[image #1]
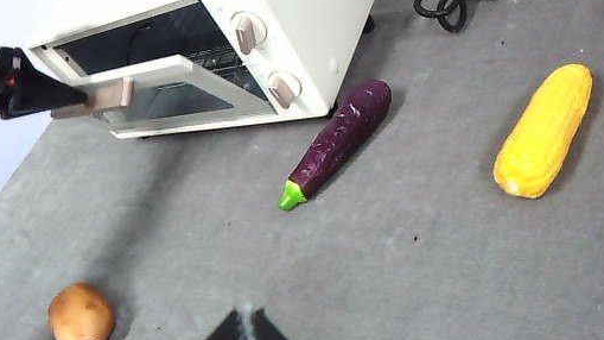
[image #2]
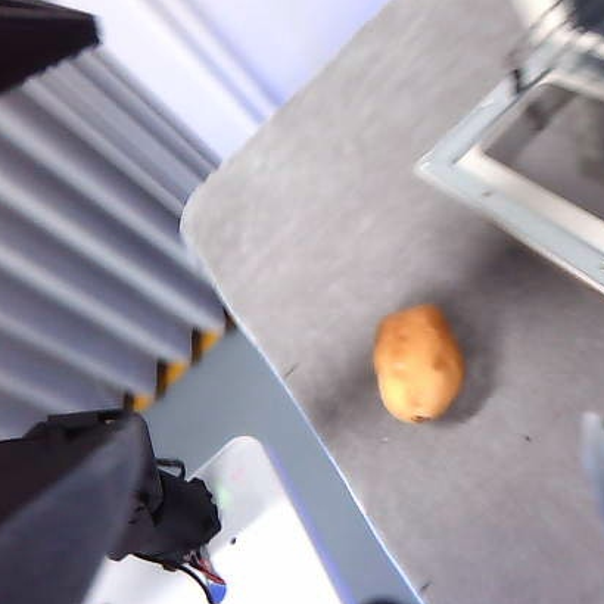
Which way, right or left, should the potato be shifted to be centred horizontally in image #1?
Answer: right
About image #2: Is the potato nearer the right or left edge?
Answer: right
